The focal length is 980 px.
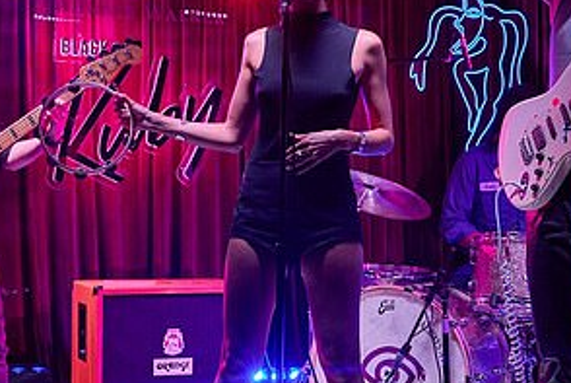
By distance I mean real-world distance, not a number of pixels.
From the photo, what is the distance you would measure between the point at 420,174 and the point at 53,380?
298cm

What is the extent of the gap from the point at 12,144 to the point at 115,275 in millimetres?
1964

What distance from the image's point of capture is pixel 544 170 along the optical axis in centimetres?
343

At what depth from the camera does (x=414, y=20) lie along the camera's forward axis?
732 cm

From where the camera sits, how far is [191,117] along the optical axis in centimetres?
701

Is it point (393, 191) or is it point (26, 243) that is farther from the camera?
point (26, 243)

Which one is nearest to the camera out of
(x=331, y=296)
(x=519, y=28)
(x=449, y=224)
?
(x=331, y=296)

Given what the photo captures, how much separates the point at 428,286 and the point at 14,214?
314 cm

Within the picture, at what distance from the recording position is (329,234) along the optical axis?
3.09 m

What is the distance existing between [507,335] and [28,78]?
3.71 metres

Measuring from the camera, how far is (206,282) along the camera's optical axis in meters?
5.63

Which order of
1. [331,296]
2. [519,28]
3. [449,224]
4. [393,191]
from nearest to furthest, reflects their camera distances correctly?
[331,296]
[393,191]
[449,224]
[519,28]

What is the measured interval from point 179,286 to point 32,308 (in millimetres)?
1494

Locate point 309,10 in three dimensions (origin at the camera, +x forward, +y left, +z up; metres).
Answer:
(3.27, -0.08, 0.60)

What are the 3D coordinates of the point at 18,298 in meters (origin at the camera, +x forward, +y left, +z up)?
(6.53, 1.77, -0.71)

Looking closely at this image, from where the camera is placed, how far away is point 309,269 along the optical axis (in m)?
3.12

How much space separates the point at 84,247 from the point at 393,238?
2.21 meters

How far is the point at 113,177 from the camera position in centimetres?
647

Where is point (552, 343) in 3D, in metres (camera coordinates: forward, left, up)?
(3.42, -0.94, -0.53)

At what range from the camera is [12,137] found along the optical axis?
499 cm

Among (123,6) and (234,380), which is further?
(123,6)

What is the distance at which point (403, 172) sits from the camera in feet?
23.7

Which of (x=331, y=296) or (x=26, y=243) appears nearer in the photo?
(x=331, y=296)
